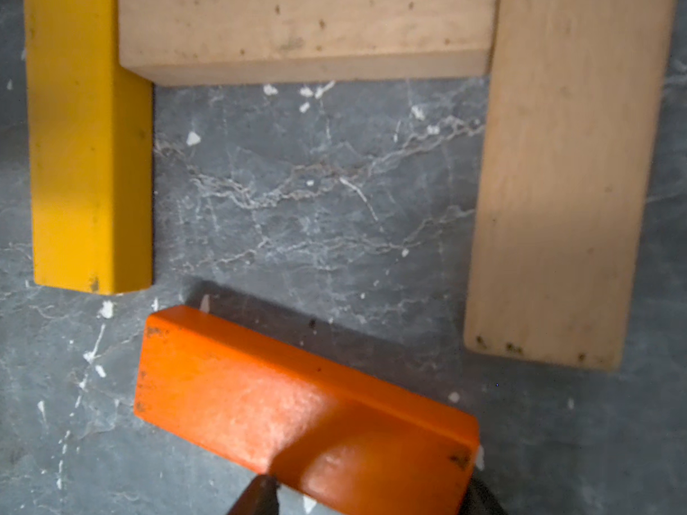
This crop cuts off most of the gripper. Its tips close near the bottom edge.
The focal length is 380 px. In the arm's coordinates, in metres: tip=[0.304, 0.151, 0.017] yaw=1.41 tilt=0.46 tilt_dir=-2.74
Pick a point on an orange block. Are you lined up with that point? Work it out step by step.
Orange block: at (295, 407)
Where the gripper would land: (374, 494)
Gap right in the picture ≈ -0.018 m
Gap up in the picture ≈ 0.022 m
Picture right, in the arm's axes = (cos(yaw), sin(yaw)) = (cos(1.41), sin(1.41)) = (0.160, 0.987)
Picture up, in the arm's axes = (-sin(yaw), cos(yaw)) = (-0.987, 0.160)
Move = gap right × picture right + gap up × picture up = -0.018 × (0.160, 0.987) + 0.022 × (-0.987, 0.160) = (-0.025, -0.014) m
New position = tip + move = (0.304, 0.151) + (-0.025, -0.014) = (0.279, 0.137) m
Distance to move = √((-0.025)² + (-0.014)²) = 0.029 m
Lined up (within 0.02 m)? 0.029 ≥ 0.02, so no
